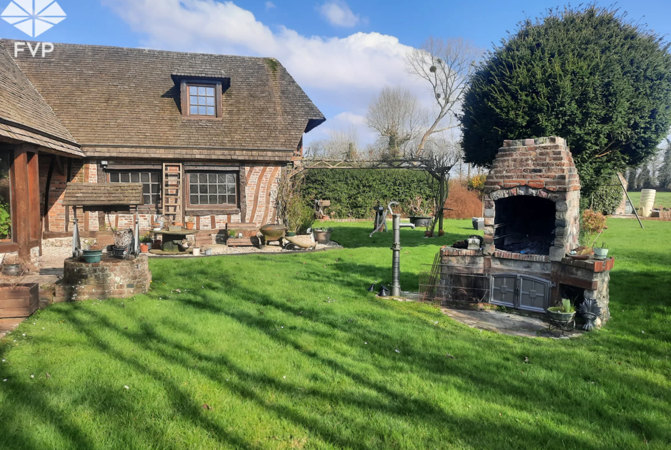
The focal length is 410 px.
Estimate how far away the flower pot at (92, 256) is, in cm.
684.0
